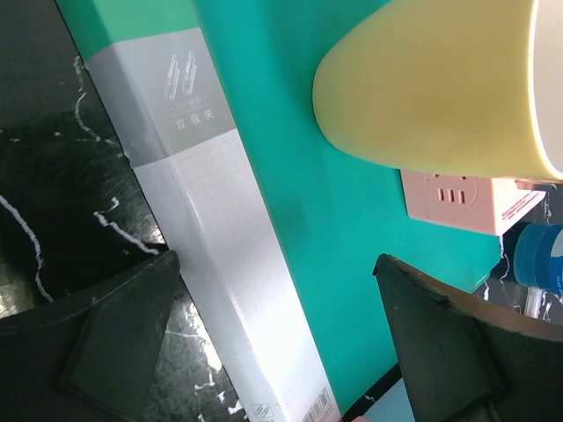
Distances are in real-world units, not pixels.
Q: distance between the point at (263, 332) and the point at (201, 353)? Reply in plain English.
They're about 0.032 m apart.
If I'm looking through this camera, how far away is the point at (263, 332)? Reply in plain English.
I'd say 0.167 m.
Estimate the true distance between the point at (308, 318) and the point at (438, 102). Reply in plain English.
~0.132 m
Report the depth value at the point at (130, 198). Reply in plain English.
I'd say 0.142 m.
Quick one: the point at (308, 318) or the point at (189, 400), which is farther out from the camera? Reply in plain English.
The point at (308, 318) is more distant.
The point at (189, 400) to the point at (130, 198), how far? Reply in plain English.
It's about 0.102 m.
